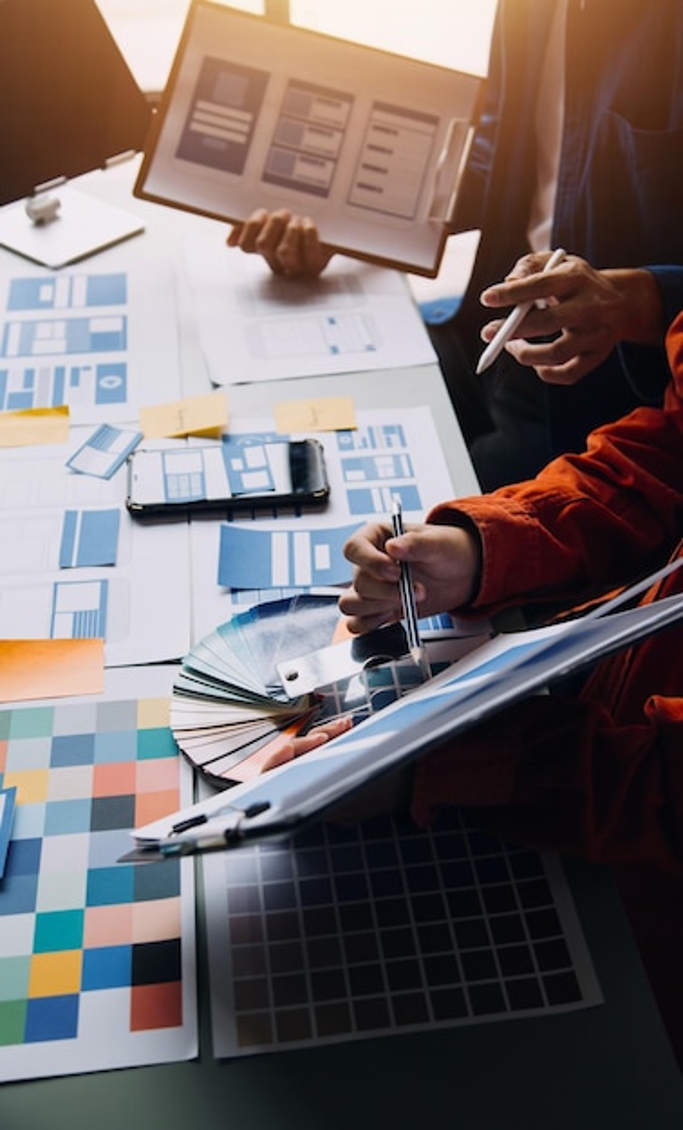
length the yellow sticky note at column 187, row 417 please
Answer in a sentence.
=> It comes to about 0.07m.
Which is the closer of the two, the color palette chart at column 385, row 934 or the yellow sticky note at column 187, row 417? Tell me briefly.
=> The color palette chart, by the look of it.
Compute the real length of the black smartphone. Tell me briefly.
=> About 0.15m.
